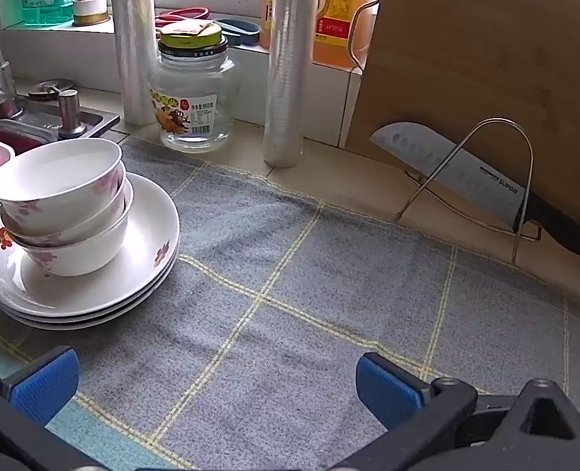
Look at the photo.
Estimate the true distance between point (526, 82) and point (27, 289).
roughly 506 mm

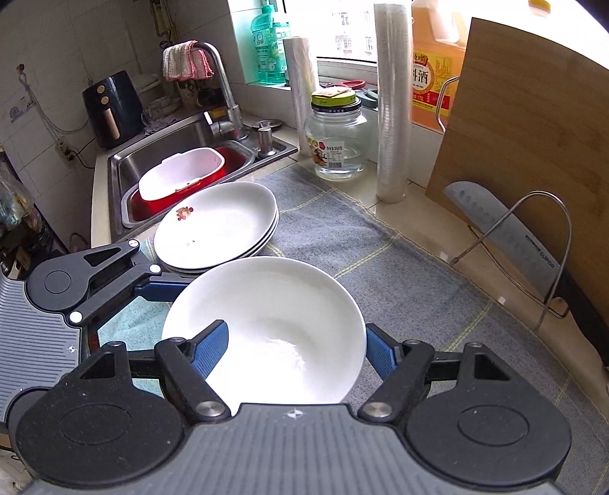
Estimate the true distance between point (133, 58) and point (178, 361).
roughly 1870 mm

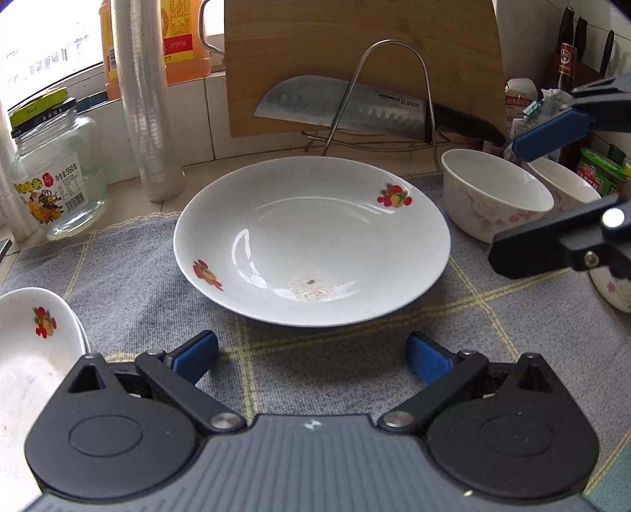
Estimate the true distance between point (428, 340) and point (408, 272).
roughly 52 mm

